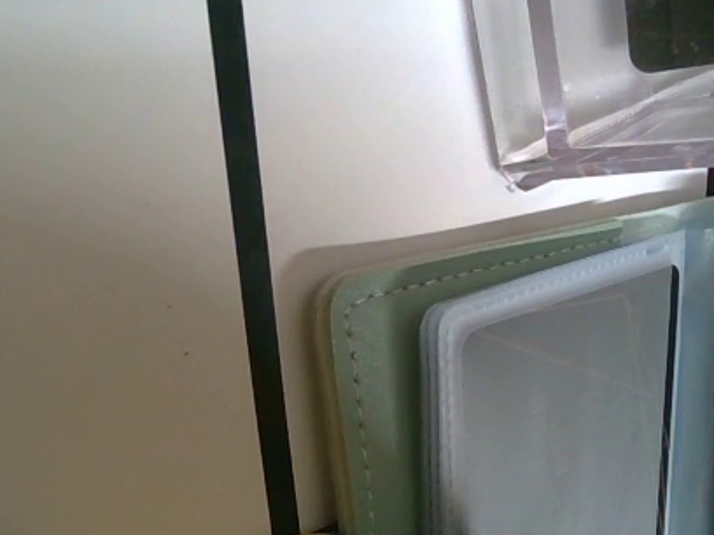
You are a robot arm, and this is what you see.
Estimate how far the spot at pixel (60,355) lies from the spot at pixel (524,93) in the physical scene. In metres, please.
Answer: 0.070 m.
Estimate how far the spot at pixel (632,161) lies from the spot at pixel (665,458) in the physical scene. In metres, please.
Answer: 0.059 m.
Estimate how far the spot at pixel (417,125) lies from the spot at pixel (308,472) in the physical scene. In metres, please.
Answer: 0.047 m.
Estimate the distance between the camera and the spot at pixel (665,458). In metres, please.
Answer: 0.122 m.
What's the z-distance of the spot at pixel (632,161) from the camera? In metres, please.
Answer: 0.096 m.
